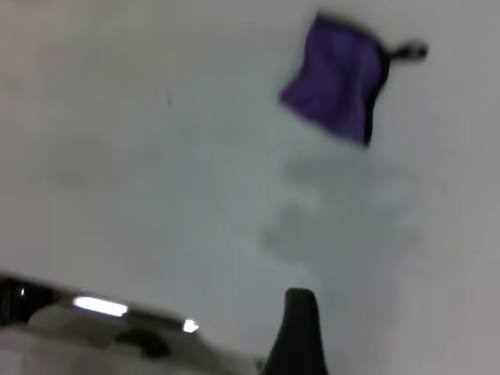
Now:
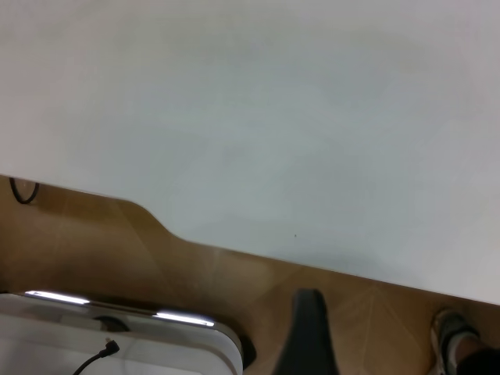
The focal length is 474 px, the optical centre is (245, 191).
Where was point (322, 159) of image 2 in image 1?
[332, 297]
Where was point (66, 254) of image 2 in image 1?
hidden
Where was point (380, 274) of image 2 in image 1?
out of view
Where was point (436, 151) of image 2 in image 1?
[427, 297]
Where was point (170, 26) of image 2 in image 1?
[211, 178]
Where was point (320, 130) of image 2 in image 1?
[332, 273]
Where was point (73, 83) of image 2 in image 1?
[131, 223]
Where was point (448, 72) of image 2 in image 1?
[443, 231]
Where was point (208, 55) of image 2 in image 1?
[241, 205]
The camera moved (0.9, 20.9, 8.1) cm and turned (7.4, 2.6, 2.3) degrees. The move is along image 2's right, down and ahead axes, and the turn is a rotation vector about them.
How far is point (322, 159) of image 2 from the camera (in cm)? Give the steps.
Same point in image 1: (332, 297)
Lens distortion: small
Corrected for the turn = (332, 297) rotated by (-7.4, -2.6, -2.3) degrees = (318, 359)
Shift in y = 359 - 159 = 200 px
Pixels from centre = 359 - 191 = 168 px
Depth = (focal length * move down - pixels from centre * move ahead) / shift = (474 * 20.9 - 168 * 8.1) / 200 = (9906.6 - 1360.8) / 200 = 8545.8 / 200 = 42.7 cm
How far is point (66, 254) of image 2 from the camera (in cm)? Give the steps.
Same point in image 1: hidden, so can't triangulate
Depth by eye ~ 127.1 cm
